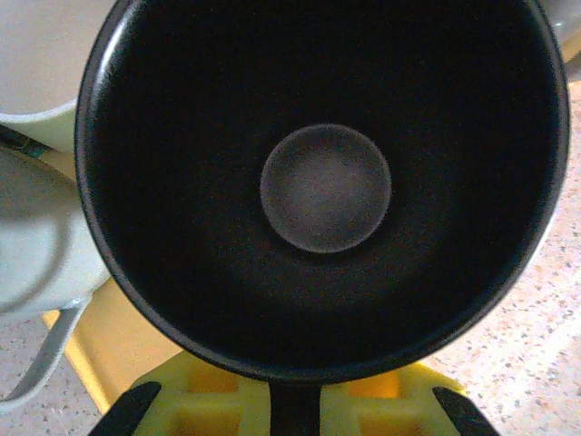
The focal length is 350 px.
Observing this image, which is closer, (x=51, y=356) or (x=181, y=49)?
(x=181, y=49)

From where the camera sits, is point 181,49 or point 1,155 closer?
point 181,49

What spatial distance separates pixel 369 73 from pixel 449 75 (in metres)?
0.022

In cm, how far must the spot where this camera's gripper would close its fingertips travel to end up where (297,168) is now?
5.9

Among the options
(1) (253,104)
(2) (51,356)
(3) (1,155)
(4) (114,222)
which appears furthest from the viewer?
(2) (51,356)

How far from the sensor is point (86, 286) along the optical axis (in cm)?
17.6

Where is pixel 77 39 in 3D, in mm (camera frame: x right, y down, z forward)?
(-84, -70, 138)

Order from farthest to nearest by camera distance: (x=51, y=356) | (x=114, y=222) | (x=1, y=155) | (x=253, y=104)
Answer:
(x=51, y=356) > (x=1, y=155) > (x=253, y=104) > (x=114, y=222)

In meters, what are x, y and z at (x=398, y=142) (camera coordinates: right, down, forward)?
(0.032, -0.022, 0.105)

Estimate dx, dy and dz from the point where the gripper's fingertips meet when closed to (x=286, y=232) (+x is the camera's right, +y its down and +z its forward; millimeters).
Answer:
(-3, -29, 28)

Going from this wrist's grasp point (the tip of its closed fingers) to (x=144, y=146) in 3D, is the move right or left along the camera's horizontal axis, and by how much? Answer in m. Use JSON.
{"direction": "left", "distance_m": 0.033}

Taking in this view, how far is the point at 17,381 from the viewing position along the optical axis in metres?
0.206

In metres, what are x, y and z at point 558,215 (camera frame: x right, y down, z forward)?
(0.139, -0.001, 0.181)

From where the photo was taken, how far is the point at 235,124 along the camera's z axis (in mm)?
101

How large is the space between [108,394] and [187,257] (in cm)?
15.9

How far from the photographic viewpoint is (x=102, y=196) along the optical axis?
0.210 feet

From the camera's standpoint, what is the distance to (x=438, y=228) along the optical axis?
85 mm

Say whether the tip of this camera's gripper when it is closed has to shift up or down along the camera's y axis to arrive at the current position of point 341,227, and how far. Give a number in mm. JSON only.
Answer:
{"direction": "up", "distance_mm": 31}

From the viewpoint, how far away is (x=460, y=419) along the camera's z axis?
5.3cm

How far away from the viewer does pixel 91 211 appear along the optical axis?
0.200 feet

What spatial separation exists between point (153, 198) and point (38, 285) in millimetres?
100

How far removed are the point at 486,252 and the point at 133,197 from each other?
0.228ft

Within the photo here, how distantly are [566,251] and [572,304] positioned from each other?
0.087ft

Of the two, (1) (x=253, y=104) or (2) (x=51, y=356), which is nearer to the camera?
(1) (x=253, y=104)

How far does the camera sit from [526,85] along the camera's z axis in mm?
61

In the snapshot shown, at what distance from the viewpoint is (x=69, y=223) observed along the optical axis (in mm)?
149

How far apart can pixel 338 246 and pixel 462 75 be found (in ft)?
0.208
